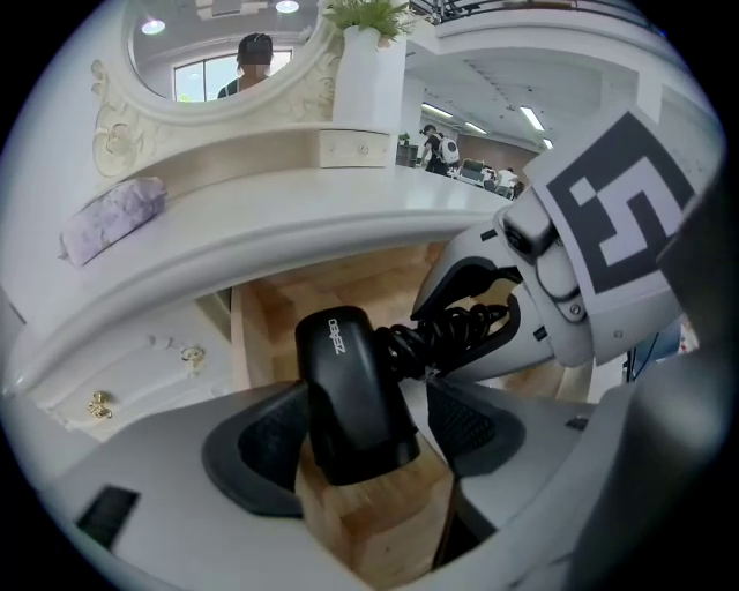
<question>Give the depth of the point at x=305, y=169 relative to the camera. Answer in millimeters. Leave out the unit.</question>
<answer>310</answer>
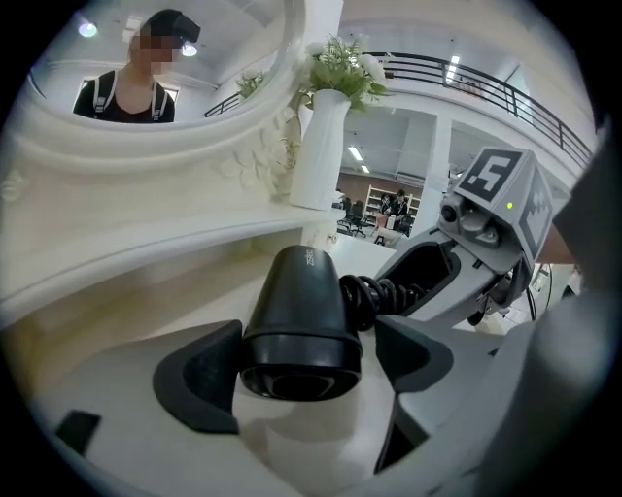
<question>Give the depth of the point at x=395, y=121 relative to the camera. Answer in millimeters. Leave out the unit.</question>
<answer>1882</answer>
